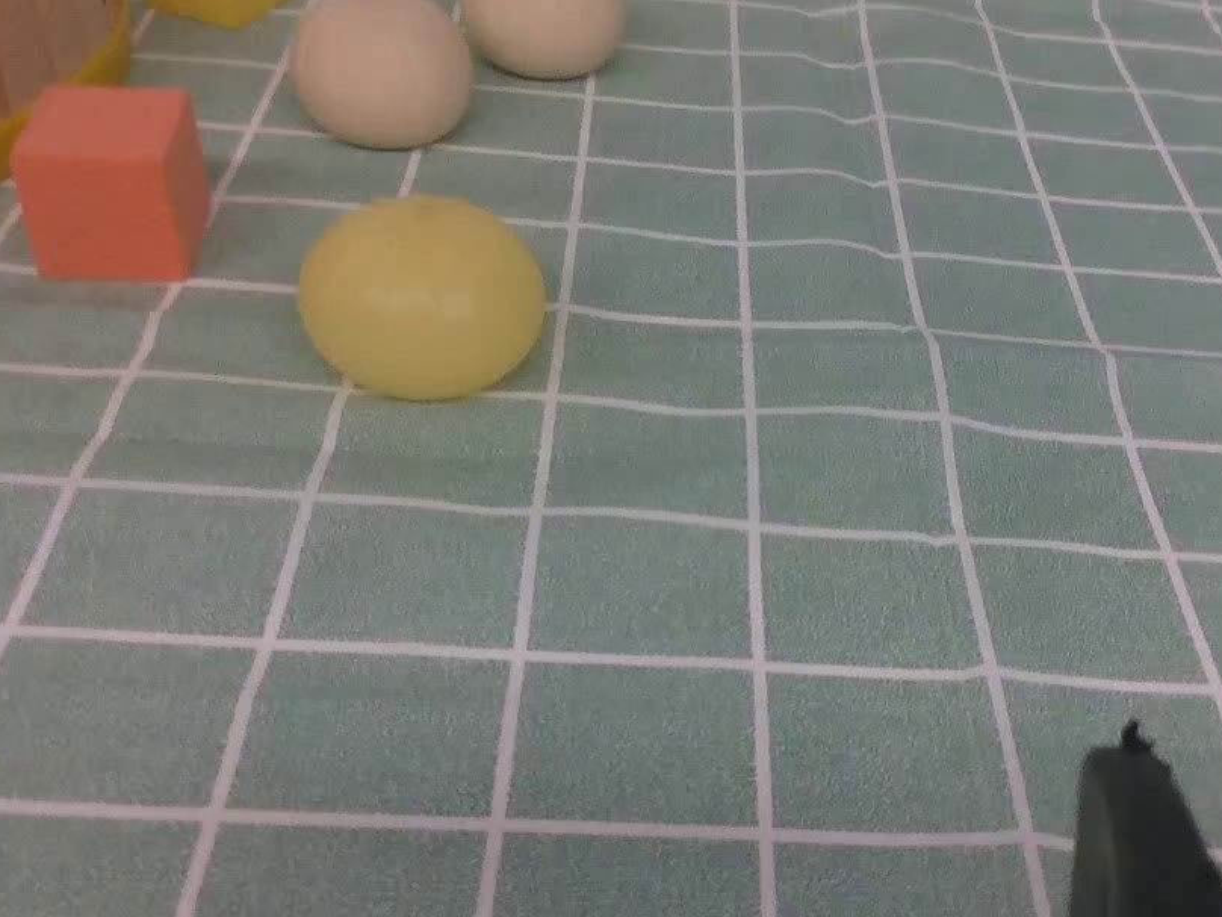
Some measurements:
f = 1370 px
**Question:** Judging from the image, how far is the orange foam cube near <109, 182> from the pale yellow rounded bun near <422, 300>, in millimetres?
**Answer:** 89 millimetres.

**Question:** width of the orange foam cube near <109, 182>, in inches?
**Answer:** 1.8 inches.

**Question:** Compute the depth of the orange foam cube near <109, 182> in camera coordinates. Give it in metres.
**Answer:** 0.329 metres.

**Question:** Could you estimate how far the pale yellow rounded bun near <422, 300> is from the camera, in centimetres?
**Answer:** 30.5 centimetres.

